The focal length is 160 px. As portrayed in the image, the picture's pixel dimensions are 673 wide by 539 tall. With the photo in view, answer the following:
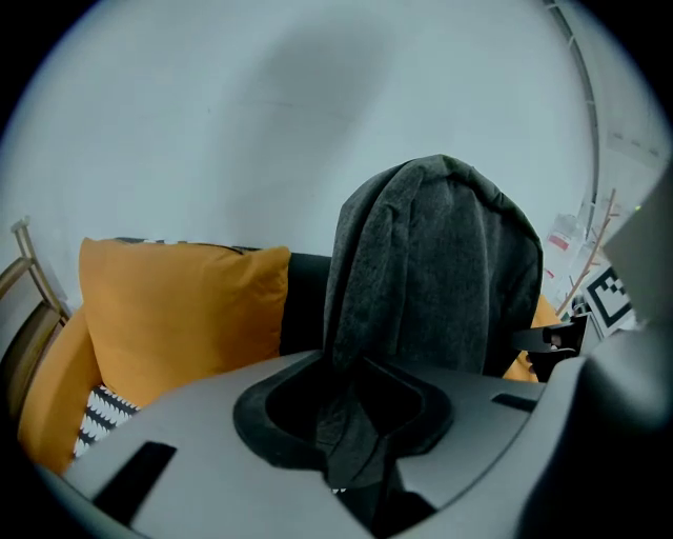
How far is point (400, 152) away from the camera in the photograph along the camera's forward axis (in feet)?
0.913

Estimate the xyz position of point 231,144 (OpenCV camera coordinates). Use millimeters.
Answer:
(-190, -225, 210)

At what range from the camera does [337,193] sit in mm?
305

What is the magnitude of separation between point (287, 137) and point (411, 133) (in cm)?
25.3

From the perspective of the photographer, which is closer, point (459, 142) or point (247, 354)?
point (247, 354)

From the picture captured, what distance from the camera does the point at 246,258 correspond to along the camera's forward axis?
0.796 ft

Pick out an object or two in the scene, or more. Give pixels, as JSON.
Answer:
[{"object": "backpack", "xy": [436, 263]}]

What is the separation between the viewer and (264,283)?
251mm

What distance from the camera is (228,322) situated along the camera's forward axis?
0.212 meters

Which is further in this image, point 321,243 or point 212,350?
point 321,243

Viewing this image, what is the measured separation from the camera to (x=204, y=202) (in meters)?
0.248

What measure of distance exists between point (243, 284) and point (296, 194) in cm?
19.4

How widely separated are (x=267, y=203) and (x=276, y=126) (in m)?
0.144

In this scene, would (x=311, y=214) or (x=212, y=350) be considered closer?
(x=212, y=350)

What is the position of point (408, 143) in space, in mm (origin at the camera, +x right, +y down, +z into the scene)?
(150, -269, 270)

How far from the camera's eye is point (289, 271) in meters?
0.337

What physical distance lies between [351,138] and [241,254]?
0.294 meters

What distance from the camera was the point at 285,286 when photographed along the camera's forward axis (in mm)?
295
